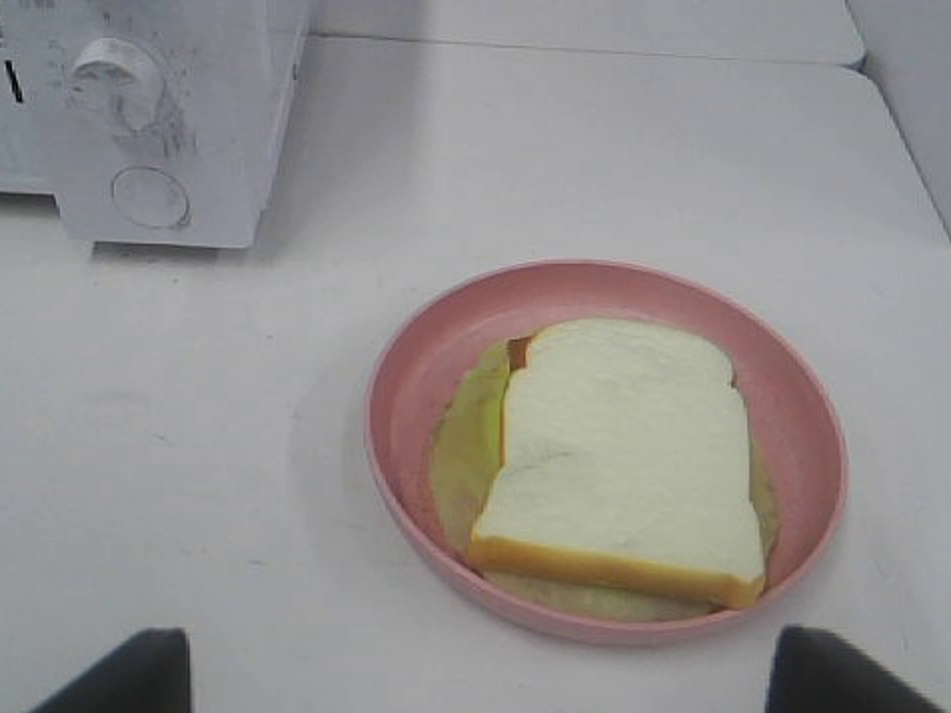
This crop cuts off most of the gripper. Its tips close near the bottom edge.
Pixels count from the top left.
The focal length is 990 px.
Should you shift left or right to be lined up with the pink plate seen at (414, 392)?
Should be left.

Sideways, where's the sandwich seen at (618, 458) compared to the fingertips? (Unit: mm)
I'd say 59 millimeters to the right.

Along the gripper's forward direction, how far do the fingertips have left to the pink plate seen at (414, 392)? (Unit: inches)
Something like 13.4 inches.

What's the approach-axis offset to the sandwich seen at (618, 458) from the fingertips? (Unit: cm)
26.3 centimeters more.

